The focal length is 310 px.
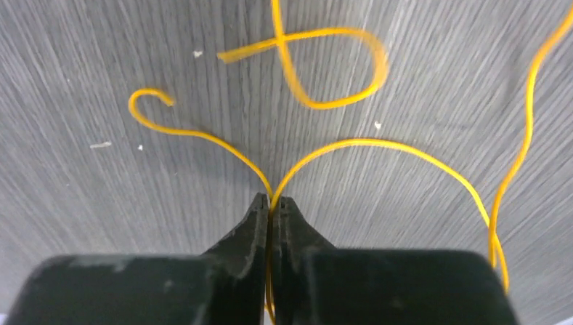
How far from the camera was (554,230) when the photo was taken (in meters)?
0.176

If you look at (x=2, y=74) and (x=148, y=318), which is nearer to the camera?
(x=148, y=318)

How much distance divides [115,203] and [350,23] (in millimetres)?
148

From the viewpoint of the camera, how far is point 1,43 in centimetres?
10.4

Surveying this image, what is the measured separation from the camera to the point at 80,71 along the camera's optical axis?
0.111 m

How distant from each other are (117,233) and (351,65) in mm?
168

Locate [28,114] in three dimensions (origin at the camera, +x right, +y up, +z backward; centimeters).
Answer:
(-10.6, 2.0, -12.6)

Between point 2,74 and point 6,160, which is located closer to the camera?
point 2,74

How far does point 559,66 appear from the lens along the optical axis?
4.21 inches

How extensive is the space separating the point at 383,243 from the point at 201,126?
0.129 meters

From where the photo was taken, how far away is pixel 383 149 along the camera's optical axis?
0.136m

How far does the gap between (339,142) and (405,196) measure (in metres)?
0.052

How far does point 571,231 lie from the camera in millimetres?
177

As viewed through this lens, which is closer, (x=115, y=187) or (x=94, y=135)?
(x=94, y=135)

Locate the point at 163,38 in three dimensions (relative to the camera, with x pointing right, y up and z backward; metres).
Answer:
(-0.041, 0.041, -0.102)

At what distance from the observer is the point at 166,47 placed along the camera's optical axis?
0.343 ft

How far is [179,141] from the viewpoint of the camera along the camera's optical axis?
0.135 meters

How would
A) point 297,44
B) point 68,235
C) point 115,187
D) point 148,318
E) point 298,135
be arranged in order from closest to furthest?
point 148,318
point 297,44
point 298,135
point 115,187
point 68,235

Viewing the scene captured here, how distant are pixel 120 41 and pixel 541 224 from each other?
8.65 inches

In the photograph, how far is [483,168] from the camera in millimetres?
142

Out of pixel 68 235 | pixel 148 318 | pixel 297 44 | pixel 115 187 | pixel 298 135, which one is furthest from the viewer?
pixel 68 235

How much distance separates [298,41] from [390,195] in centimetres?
9.2

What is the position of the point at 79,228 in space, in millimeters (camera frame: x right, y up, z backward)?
(-125, -40, -186)
